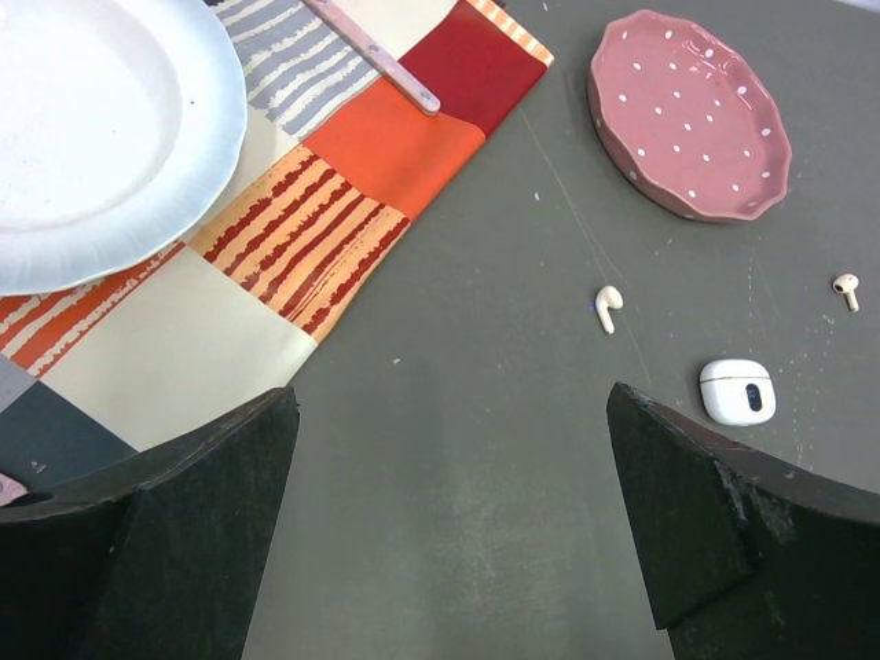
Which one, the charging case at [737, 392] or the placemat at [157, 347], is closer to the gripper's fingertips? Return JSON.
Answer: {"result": "placemat"}
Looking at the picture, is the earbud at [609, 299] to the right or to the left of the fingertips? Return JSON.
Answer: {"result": "right"}
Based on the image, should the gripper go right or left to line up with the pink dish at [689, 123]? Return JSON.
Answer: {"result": "right"}
